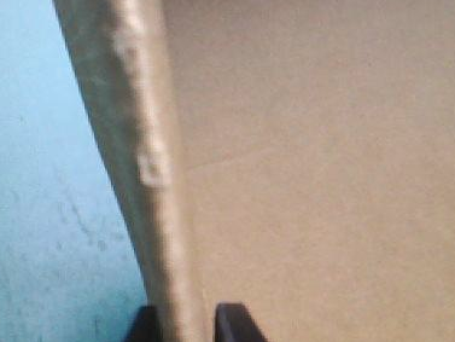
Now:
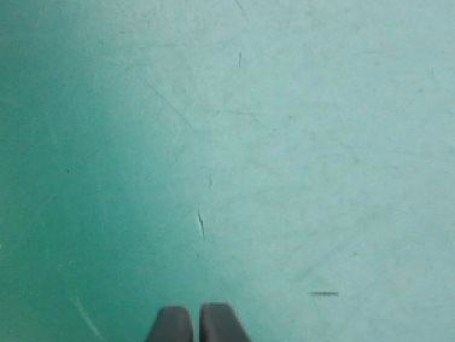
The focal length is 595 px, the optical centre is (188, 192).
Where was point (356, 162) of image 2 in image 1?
out of view
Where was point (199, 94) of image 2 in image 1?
out of view
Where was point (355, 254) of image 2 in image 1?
out of view
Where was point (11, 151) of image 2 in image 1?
out of view
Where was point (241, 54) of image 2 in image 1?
out of view
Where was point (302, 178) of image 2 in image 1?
out of view
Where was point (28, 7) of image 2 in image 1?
out of view
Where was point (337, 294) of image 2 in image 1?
out of view
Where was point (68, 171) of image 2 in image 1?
out of view
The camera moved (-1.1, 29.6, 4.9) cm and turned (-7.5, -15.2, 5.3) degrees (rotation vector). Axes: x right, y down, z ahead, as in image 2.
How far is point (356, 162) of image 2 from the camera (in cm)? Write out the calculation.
Match in image 1: out of view, so can't triangulate
Estimated depth ≈ 22.7 cm
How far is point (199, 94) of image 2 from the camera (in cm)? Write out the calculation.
Match in image 1: out of view, so can't triangulate
Estimated depth ≈ 24.2 cm
